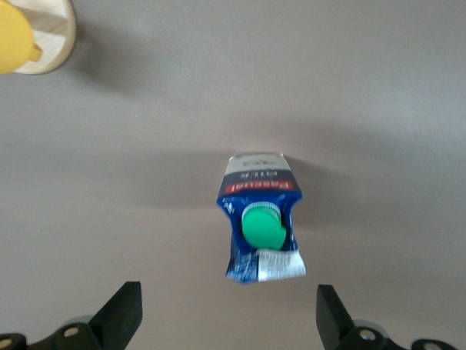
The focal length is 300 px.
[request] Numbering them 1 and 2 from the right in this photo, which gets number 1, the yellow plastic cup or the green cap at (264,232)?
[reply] the green cap
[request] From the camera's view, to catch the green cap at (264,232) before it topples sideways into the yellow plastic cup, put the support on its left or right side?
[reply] left
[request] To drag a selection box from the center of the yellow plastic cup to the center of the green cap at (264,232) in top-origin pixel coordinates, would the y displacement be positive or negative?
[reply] positive
